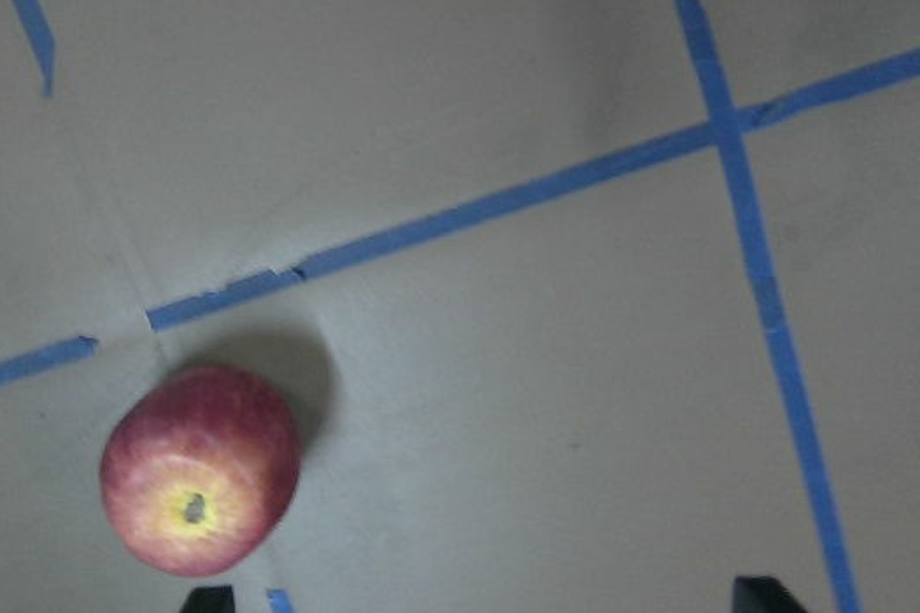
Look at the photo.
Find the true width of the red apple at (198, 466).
78 mm
